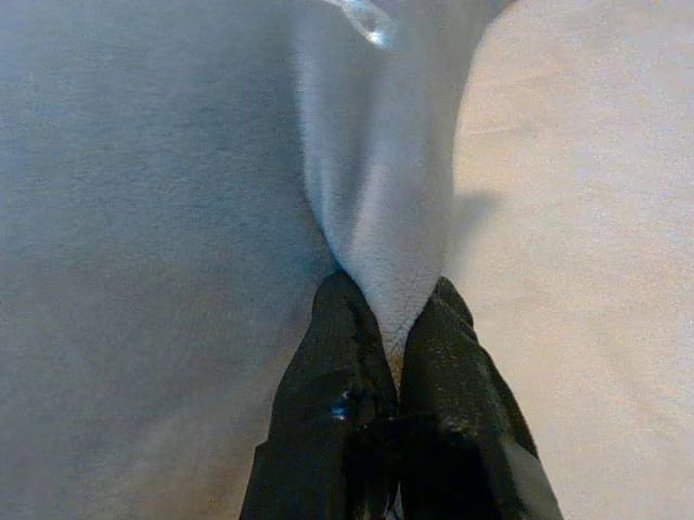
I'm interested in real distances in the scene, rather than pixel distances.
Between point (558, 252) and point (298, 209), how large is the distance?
0.271 metres

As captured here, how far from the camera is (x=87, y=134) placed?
3.47 inches

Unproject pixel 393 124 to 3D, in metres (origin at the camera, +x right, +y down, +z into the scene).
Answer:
(0.010, -0.028, 0.095)

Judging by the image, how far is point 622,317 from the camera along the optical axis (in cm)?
26.6

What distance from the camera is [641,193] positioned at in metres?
0.335

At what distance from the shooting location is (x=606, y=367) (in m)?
0.248

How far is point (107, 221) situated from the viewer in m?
0.087

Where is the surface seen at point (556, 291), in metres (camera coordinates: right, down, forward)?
(0.140, 0.025, 0.290)

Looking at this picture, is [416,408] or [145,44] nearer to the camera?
[416,408]

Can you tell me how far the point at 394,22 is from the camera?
4.15 inches

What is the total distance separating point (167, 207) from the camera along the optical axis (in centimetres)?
9.1

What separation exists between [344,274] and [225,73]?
50mm

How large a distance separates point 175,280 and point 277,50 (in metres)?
0.054

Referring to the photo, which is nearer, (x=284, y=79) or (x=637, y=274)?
(x=284, y=79)

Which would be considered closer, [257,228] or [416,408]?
[416,408]

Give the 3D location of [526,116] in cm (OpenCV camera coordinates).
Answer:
(18.5, -14.2, 44.8)

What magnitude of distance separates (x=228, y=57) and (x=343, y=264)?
0.168 feet

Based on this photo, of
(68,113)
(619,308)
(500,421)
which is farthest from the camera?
(619,308)

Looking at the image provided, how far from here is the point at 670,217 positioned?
312 mm

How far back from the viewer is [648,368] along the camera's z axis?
242mm

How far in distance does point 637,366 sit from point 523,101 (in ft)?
1.063

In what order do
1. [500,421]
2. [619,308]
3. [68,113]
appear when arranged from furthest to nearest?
[619,308] → [68,113] → [500,421]
